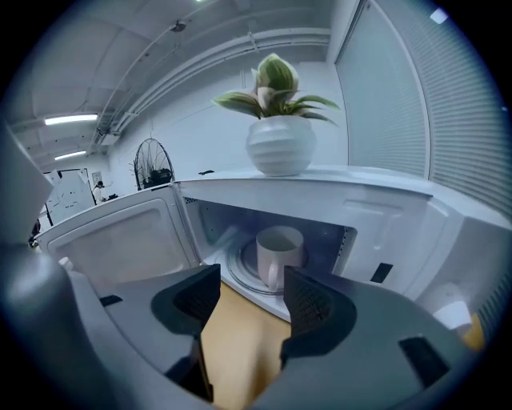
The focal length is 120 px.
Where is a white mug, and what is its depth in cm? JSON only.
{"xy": [274, 258], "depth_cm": 17.0}
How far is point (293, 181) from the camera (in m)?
0.09
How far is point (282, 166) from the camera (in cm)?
8.6
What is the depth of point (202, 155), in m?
2.05
